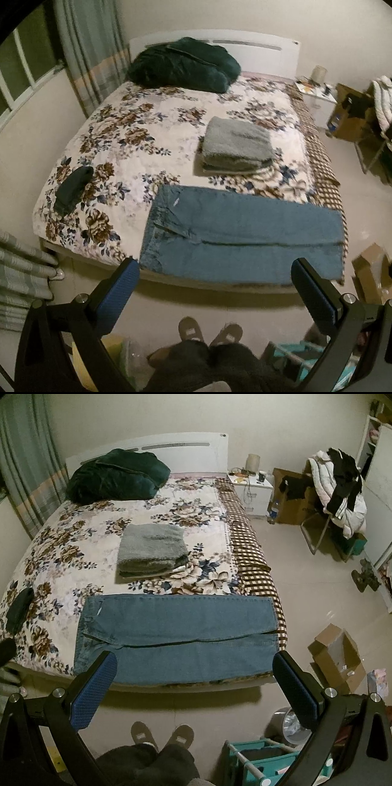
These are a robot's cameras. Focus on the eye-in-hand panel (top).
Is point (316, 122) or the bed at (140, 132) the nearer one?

bed at (140, 132)

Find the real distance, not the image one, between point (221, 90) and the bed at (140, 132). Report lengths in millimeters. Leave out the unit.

668

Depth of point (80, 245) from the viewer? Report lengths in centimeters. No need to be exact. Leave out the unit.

69

